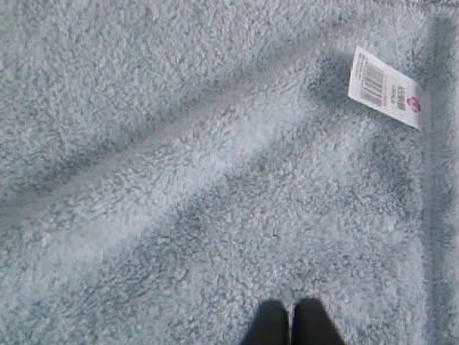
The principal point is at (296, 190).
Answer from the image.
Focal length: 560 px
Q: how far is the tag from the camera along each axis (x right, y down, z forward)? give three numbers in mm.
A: [40, -51, 270]
